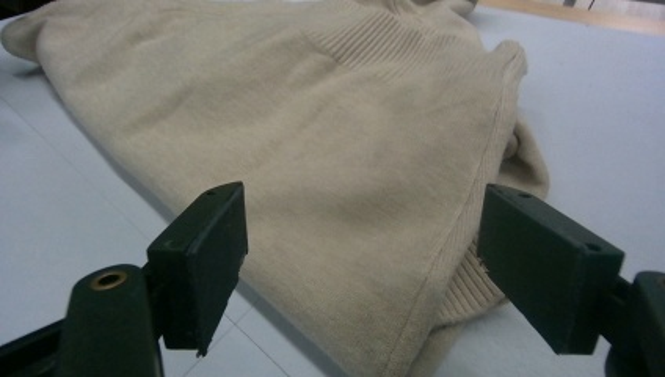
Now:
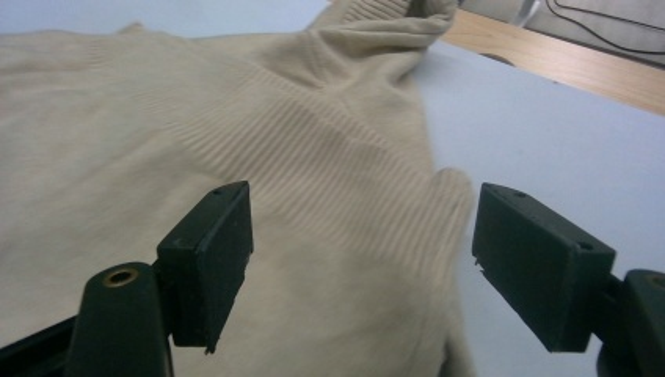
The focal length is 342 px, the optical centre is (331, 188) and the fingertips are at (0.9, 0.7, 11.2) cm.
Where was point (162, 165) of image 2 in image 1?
[291, 46]
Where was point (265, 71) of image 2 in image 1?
[356, 4]
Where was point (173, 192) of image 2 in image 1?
[298, 65]
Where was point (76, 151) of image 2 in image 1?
[228, 40]
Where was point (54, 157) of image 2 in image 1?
[212, 46]
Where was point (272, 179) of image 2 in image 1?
[369, 61]
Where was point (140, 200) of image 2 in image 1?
[276, 67]
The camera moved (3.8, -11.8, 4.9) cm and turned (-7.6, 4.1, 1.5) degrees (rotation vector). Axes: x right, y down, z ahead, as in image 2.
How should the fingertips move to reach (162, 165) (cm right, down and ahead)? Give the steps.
Same point in image 1: (291, 46)
Lens distortion: small
Without the rotation = (291, 46) rotated by (7.6, -4.1, -1.5) degrees = (258, -11)
Parallax in y = -11 − 165 = -176 px
Pixels from centre = -11 − 188 = -199 px
Depth = (focal length × move down − pixels from centre × move ahead) / parallax = (342 × (-11.8) − (-199) × 4.9) / (-176) = (-4035.6 − (-975.1)) / (-176) = -3060.5 / (-176) = 17.4 cm
Right of the camera = (x − centre x) × depth / focal length = (162 − 331) × 17.4 / 342 = -8.6 cm
Down from the camera = (y − centre y) × depth / focal length = (165 − 188) × 17.4 / 342 = -1.2 cm
From the fingertips = (right, down, depth) − fingertips = (-8.6, -1.2, 17.4) − (0.9, 0.7, 11.2) = (-9.5, -1.9, 6.2) cm
Is that point where the fingertips would close? no
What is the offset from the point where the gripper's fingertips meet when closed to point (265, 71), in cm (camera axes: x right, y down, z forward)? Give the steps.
Same point in image 1: (356, 4)
Lens distortion: small
Without the rotation = (356, 4) rotated by (7.6, -4.1, -1.5) degrees = (327, -59)
Parallax in y = -59 − 71 = -130 px
Pixels from centre = -59 − 188 = -247 px
Depth = (focal length × move down − pixels from centre × move ahead) / parallax = (342 × (-11.8) − (-247) × 4.9) / (-130) = (-4035.6 − (-1210.3)) / (-130) = -2825.3 / (-130) = 21.7 cm
Right of the camera = (x − centre x) × depth / focal length = (265 − 331) × 21.7 / 342 = -4.2 cm
Down from the camera = (y − centre y) × depth / focal length = (71 − 188) × 21.7 / 342 = -7.4 cm
From the fingertips = (right, down, depth) − fingertips = (-4.2, -7.4, 21.7) − (0.9, 0.7, 11.2) = (-5.1, -8.1, 10.5) cm
Is that point where the fingertips would close? no
